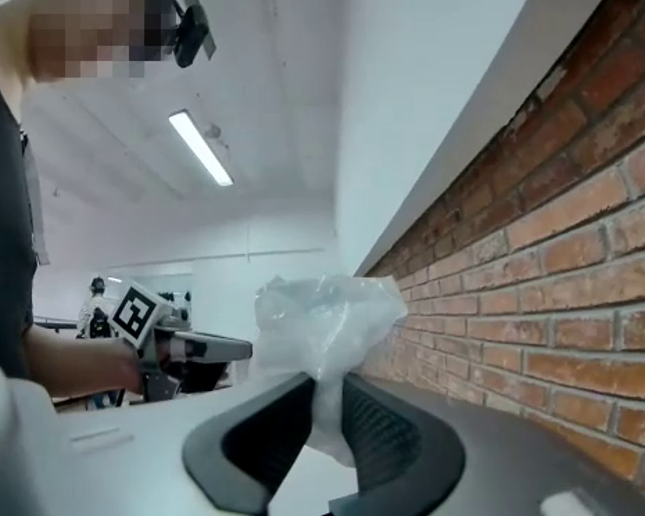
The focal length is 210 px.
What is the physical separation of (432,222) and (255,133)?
7.960ft

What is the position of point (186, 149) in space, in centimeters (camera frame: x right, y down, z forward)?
(-188.3, -153.6, 249.4)

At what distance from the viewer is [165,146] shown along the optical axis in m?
2.38

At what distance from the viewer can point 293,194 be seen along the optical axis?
3.46 m

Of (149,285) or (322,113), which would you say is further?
(149,285)

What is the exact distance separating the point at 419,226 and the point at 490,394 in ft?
1.90

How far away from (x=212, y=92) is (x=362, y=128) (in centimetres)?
181.4

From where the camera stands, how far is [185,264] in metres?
3.33

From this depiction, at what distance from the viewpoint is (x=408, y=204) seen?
1.791ft

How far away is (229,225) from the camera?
11.140ft

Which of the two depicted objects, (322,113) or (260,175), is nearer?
(322,113)

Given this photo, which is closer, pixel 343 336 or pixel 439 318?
pixel 343 336

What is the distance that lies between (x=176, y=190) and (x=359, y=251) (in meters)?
3.82

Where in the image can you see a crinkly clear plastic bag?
(318, 318)

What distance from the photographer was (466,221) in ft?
1.49

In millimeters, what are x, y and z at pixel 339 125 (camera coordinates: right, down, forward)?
(150, -1271, 1842)

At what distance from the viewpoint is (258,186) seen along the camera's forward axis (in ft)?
10.89

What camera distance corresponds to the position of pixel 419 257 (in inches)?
29.31
